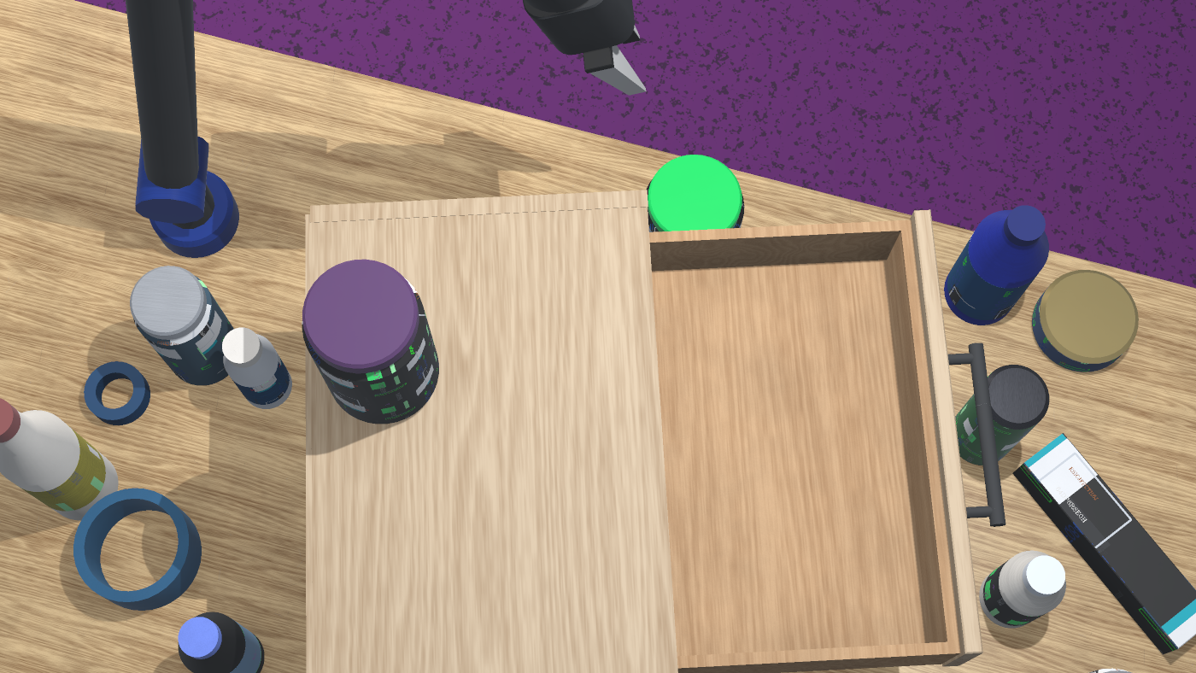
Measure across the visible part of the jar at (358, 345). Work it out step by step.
Physical size ≈ 7.3 cm
Edge pixels: (313, 361), (427, 323)
Size in pixels = sqrt((427 - 313)^2 + (361 - 323)^2) = 120 px
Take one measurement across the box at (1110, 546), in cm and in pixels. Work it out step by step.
Physical size ≈ 5.3 cm
Edge pixels: (1089, 565), (1139, 523)
Size in pixels = sqrt((1139 - 1089)^2 + (565 - 523)^2) = 65 px
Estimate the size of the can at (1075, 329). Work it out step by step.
Physical size ≈ 9.0 cm
Edge pixels: (1048, 357), (1121, 284)
Size in pixels = sqrt((1121 - 1048)^2 + (357 - 284)^2) = 103 px
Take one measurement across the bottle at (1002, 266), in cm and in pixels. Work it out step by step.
Physical size ≈ 6.0 cm
Edge pixels: (968, 242), (1028, 285)
Size in pixels = sqrt((1028 - 968)^2 + (285 - 242)^2) = 74 px
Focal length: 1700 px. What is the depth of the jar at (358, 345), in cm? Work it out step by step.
Distance from the camera = focal length * physical size / size in pixels = 1700 * 7.3 / 120 = 103.4 cm
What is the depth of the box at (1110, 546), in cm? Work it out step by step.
Distance from the camera = focal length * physical size / size in pixels = 1700 * 5.3 / 65 = 138.6 cm
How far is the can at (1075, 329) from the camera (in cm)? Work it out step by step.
Distance from the camera = focal length * physical size / size in pixels = 1700 * 9.0 / 103 = 148.5 cm
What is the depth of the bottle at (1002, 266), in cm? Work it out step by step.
Distance from the camera = focal length * physical size / size in pixels = 1700 * 6.0 / 74 = 137.8 cm
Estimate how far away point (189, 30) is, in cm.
115.5
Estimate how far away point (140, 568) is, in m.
1.427
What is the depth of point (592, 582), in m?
1.129
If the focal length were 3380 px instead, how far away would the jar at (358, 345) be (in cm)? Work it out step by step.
Distance from the camera = focal length * physical size / size in pixels = 3380 * 7.3 / 120 = 205.6 cm
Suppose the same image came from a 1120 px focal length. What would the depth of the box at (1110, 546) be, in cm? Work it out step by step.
Distance from the camera = focal length * physical size / size in pixels = 1120 * 5.3 / 65 = 91.3 cm
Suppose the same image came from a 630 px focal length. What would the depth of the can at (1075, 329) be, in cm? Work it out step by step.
Distance from the camera = focal length * physical size / size in pixels = 630 * 9.0 / 103 = 55.0 cm
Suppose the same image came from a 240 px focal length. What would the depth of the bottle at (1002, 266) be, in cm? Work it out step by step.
Distance from the camera = focal length * physical size / size in pixels = 240 * 6.0 / 74 = 19.5 cm
